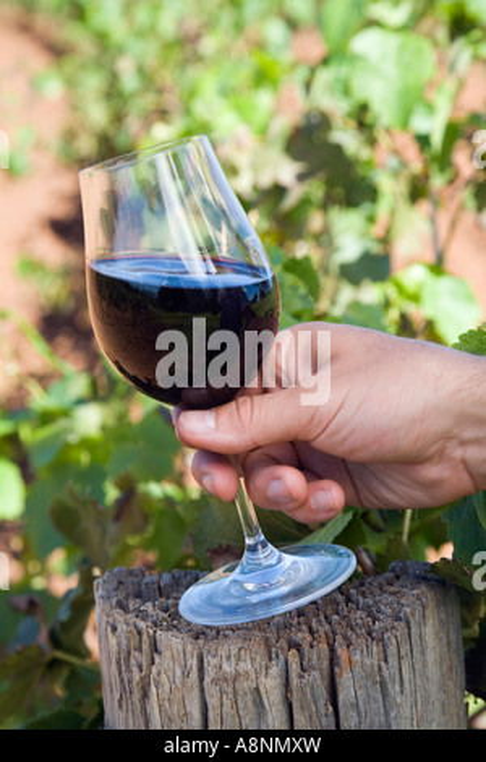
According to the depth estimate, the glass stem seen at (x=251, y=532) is 62.7 centimeters from the camera.
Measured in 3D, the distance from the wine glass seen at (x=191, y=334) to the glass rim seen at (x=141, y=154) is 7.5 centimeters.
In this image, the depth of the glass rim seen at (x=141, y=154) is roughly 58.9 centimeters.
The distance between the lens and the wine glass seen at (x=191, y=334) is 58.2 centimeters.
